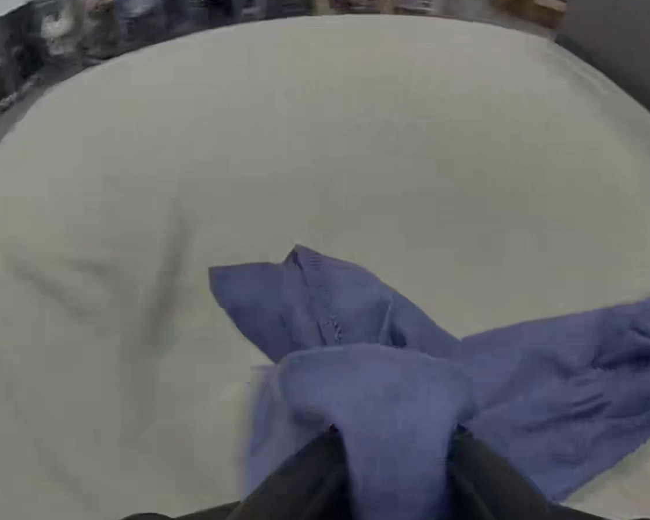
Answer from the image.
### Distance between pixel (543, 290) and pixel (326, 280) please
a) 36.9 cm
b) 21.1 cm
b) 21.1 cm

### Do you think pixel (401, 125) or pixel (137, 358) is closer to the camera?
a) pixel (401, 125)
b) pixel (137, 358)
b) pixel (137, 358)

### Pixel (388, 241) and pixel (631, 487): distance?
a) 32.8 cm
b) 56.3 cm
a) 32.8 cm

### What is the depth value of pixel (543, 290)?
a) 27.3 cm
b) 71.0 cm
c) 44.1 cm
a) 27.3 cm

